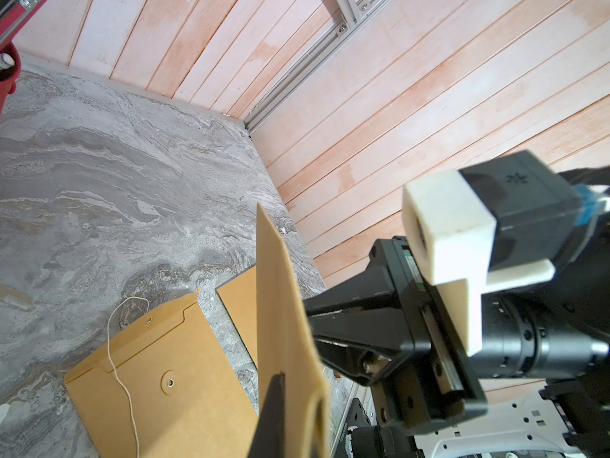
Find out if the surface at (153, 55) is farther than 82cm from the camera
No

